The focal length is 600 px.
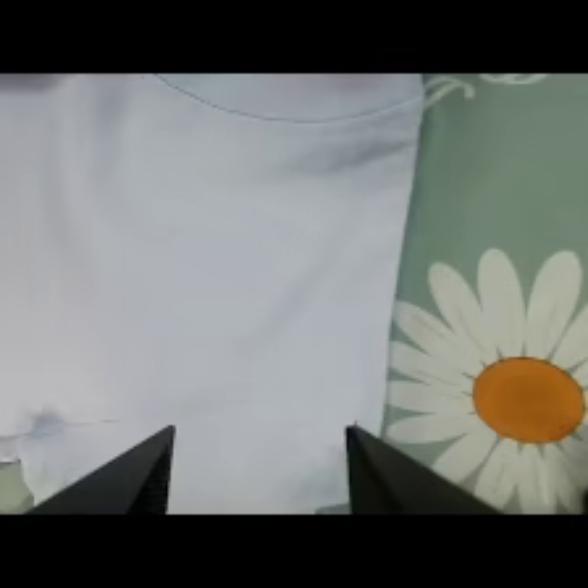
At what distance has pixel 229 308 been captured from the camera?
10.89 inches

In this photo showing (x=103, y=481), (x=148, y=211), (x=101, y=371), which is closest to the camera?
(x=103, y=481)

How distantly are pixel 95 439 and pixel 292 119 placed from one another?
253 millimetres

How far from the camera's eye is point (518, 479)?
0.24 metres

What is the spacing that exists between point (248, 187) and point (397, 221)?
62mm

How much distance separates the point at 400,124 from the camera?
199 mm

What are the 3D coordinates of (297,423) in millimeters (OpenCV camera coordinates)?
(20, 46, 291)

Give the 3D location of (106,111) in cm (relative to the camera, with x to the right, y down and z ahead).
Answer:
(-6.4, -9.3, 25.7)

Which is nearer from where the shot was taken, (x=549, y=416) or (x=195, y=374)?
(x=549, y=416)

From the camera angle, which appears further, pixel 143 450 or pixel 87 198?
pixel 87 198

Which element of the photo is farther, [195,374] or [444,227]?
[195,374]

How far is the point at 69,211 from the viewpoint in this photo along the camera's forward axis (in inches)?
11.71

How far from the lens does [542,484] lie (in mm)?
239

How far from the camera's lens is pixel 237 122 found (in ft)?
0.75

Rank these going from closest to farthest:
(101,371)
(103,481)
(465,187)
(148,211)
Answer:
(103,481) < (465,187) < (148,211) < (101,371)

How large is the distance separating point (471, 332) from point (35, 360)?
262 mm

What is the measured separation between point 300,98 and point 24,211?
170mm

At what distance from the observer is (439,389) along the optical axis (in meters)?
0.24

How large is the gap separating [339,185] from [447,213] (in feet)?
0.13

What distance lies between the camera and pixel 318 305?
0.25 m

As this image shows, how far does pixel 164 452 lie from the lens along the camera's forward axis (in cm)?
17.5

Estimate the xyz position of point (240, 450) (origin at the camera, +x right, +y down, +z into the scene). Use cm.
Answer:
(-0.8, 6.5, 32.3)

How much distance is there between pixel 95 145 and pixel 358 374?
0.505 feet
